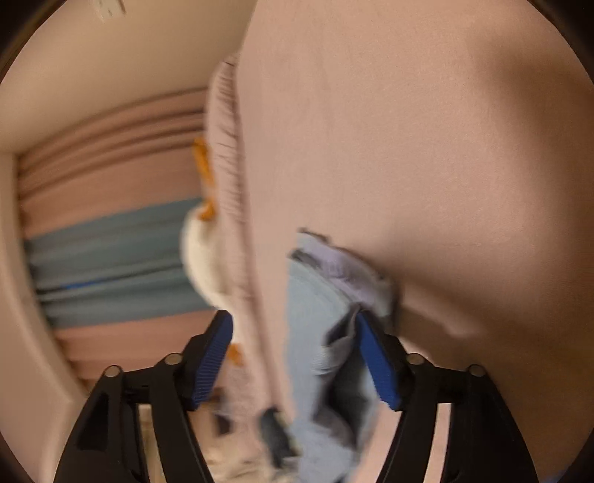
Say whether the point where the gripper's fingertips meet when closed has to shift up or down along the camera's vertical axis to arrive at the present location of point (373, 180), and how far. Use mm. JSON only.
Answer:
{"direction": "up", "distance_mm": 69}

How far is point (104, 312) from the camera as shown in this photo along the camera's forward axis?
1164 mm

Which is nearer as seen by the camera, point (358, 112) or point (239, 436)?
point (358, 112)

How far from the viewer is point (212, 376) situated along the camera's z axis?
0.239 feet

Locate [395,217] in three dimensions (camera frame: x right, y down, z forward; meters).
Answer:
(0.040, -0.014, 0.085)

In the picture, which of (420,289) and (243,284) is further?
(243,284)

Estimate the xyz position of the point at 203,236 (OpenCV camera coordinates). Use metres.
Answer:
(-0.287, -0.053, 0.661)

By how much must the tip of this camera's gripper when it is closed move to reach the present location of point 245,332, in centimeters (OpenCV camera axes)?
(-14.8, 19.0, 49.4)

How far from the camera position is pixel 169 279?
1231mm

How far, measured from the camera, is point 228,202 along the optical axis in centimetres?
46.6

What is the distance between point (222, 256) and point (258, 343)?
0.951 ft

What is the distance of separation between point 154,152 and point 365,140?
1345mm

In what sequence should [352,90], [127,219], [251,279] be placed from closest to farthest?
[352,90] < [251,279] < [127,219]

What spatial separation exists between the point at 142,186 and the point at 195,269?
771 mm

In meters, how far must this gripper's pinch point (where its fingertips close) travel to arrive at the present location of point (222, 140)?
0.43

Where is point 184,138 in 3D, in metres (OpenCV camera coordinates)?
(-0.622, -0.640, 1.038)

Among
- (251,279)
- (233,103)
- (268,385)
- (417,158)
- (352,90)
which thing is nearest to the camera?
(417,158)

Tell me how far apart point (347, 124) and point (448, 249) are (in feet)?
0.25

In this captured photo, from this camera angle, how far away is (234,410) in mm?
1374

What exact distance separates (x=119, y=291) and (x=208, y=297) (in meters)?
0.94

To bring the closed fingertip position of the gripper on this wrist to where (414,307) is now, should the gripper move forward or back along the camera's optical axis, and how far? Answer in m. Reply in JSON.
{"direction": "back", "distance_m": 0.046}

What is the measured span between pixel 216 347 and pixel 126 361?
1.98 m

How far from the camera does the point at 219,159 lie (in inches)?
17.28

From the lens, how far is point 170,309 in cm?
128.0

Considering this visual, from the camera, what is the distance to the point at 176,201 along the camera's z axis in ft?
3.73

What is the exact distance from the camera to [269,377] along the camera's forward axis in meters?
0.62

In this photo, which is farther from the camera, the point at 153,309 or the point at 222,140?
the point at 153,309
